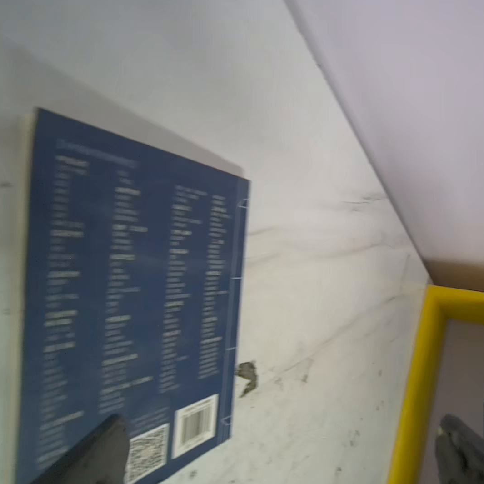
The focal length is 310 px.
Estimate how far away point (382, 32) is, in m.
0.289
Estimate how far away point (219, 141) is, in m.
0.218
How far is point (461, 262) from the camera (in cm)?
64.3
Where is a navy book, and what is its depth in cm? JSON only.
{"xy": [137, 216], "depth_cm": 16.4}
